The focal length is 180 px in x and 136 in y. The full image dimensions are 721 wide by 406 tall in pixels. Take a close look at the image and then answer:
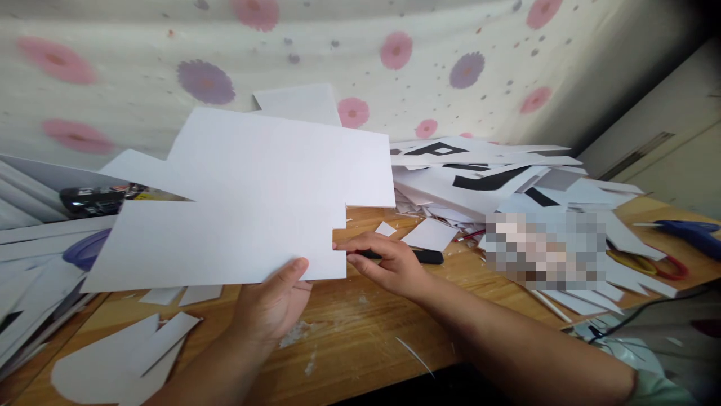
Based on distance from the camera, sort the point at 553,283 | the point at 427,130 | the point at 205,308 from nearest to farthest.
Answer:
the point at 205,308, the point at 553,283, the point at 427,130

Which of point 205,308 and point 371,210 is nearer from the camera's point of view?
point 205,308

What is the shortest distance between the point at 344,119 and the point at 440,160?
0.292 meters

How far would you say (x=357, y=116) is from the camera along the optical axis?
0.483 meters

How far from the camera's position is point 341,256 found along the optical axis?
201mm

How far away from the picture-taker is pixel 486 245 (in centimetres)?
36.4

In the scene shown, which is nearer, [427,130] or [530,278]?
[530,278]

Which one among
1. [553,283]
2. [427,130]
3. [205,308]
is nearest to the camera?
[205,308]

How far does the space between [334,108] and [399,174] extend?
266 millimetres

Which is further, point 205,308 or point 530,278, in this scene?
point 530,278

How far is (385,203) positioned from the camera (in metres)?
0.238

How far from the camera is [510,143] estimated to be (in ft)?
2.303

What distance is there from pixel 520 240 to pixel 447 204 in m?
0.163

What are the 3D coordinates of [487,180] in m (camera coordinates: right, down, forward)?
(0.250, -0.053, 0.346)

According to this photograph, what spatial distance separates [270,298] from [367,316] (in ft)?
0.535

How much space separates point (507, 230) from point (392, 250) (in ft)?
0.981

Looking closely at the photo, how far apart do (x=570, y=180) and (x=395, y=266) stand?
553mm

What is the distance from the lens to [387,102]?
474 mm

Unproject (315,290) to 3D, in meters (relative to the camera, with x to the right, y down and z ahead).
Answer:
(-0.073, 0.196, 0.290)

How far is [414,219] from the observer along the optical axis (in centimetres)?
41.8

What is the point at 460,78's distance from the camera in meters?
0.468

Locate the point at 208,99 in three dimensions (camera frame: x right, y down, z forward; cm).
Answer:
(-33.3, -29.5, 38.7)

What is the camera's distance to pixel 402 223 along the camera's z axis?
40.6 cm
